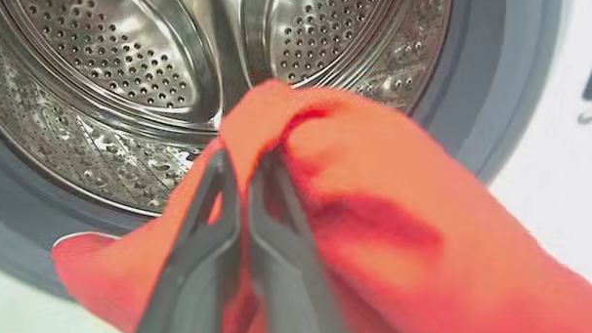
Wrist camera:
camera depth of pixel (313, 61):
65.4 centimeters
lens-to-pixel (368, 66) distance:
63.1 centimeters
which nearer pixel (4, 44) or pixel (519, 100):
pixel (519, 100)
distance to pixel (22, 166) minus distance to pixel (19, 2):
-23.4 centimeters
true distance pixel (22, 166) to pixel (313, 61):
42.1 centimeters
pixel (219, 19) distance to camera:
58.5 centimeters
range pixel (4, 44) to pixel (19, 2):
5.9 centimeters
